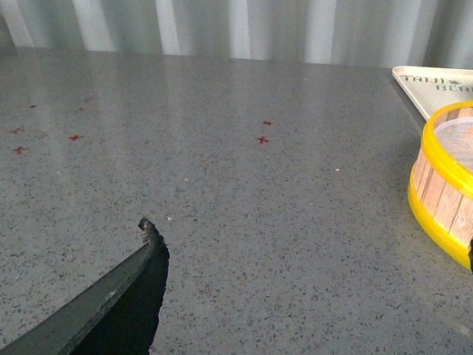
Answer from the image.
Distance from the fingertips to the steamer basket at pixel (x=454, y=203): 19.4 cm.
